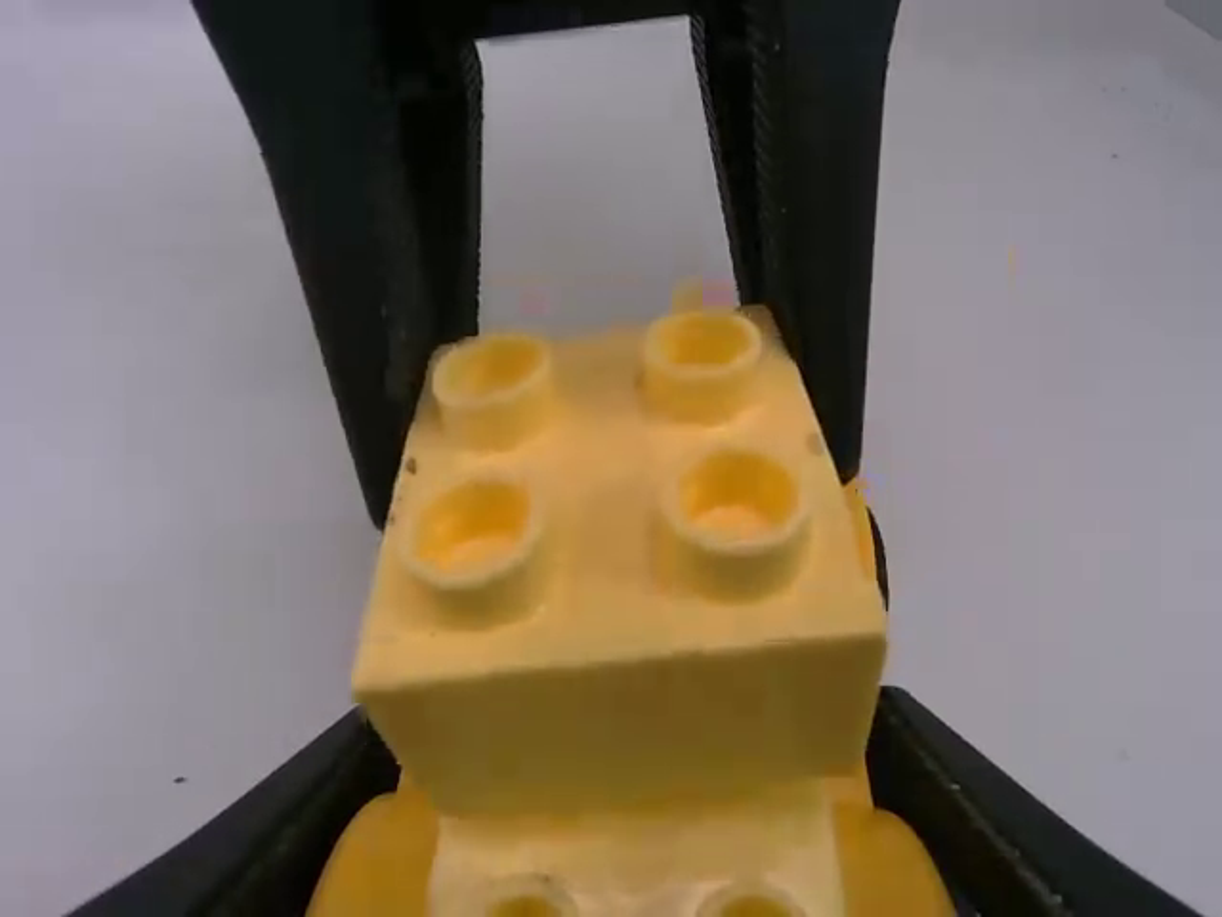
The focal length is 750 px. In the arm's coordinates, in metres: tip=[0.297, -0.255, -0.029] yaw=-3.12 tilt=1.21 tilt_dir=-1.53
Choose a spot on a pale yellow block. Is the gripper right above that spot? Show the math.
Pale yellow block: at (715, 858)
Spot straight below the gripper: (631, 736)
Offset right in the picture ≈ 0.009 m
Offset up in the picture ≈ -0.021 m
Picture right, in the arm's axes = (cos(yaw), sin(yaw)) = (cos(-3.12), sin(-3.12)) = (-1.000, -0.022)
Picture up, in the arm's axes = (-sin(yaw), cos(yaw)) = (0.022, -1.000)
Move = offset right * picture right + offset up * picture up = 0.009 * (-1.000, -0.022) + (-0.021) * (0.022, -1.000) = (-0.009, 0.021) m
Goal = tip + move = (0.297, -0.255) + (-0.009, 0.021) = (0.288, -0.234) m
Length of the move = sqrt((-0.009)^2 + 0.021^2) = 0.023 m
Lined up (within 0.02 m)? 0.023 >= 0.02, so no
